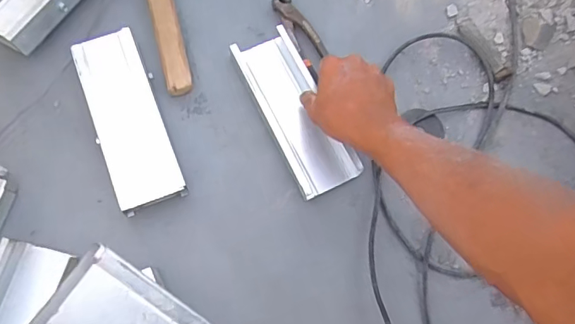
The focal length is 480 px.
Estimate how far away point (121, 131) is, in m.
0.58
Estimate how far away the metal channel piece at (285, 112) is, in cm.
61.1
